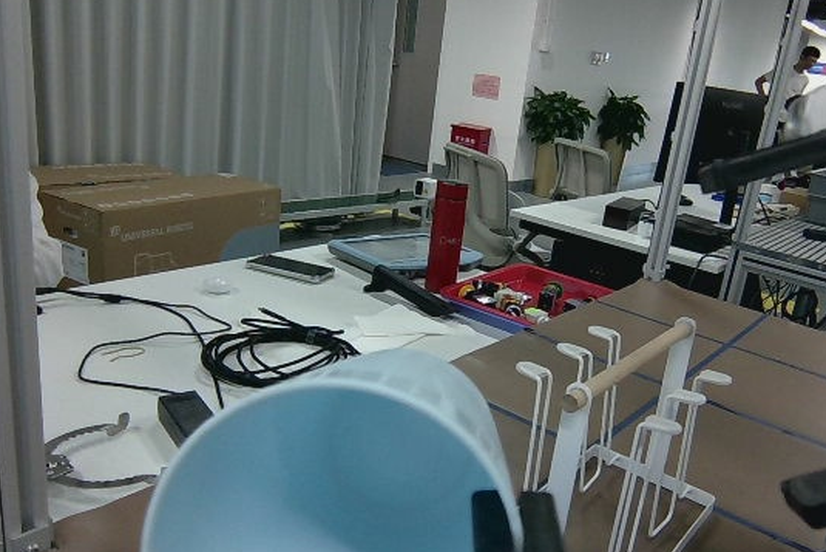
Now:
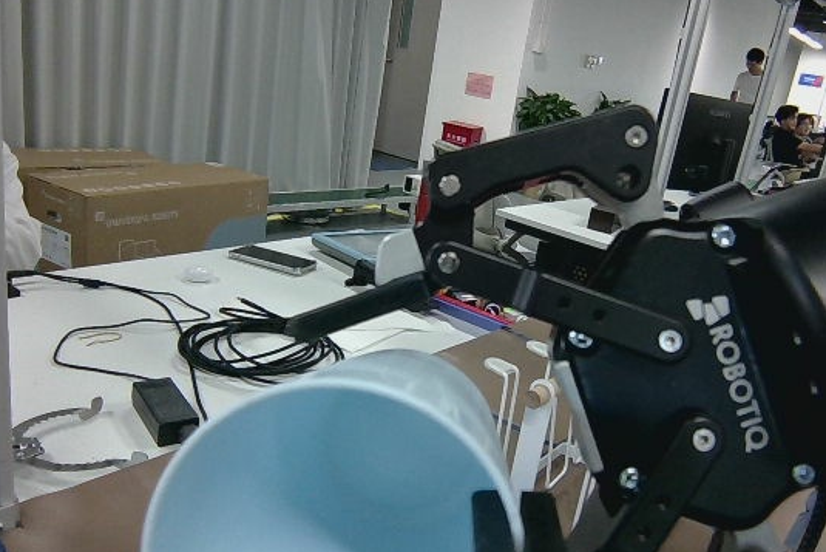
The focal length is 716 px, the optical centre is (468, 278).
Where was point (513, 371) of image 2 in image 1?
[546, 375]
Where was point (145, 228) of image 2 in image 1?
[161, 241]
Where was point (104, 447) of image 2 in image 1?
[133, 463]
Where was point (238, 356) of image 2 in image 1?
[261, 366]
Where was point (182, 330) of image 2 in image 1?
[205, 342]
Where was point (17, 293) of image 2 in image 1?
[40, 310]
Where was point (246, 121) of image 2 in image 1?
[256, 131]
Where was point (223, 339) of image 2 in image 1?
[245, 350]
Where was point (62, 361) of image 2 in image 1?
[87, 377]
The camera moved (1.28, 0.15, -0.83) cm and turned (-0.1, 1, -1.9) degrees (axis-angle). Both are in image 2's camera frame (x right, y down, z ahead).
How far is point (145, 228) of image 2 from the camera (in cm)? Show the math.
Same point in image 1: (161, 241)
Lens distortion: small
Without the rotation = (161, 241) rotated by (0.1, -1, 1.9) degrees = (147, 229)
Shift in x = 147 - 145 = 2 px, too small to triangulate
Depth by eye ≈ 285.9 cm
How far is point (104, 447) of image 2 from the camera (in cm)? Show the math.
Same point in image 1: (133, 463)
Lens distortion: small
Without the rotation = (133, 463) rotated by (0.1, -1, 1.9) degrees = (112, 452)
Shift in x = 112 - 104 = 8 px, too small to triangulate
Depth by eye ≈ 77.0 cm
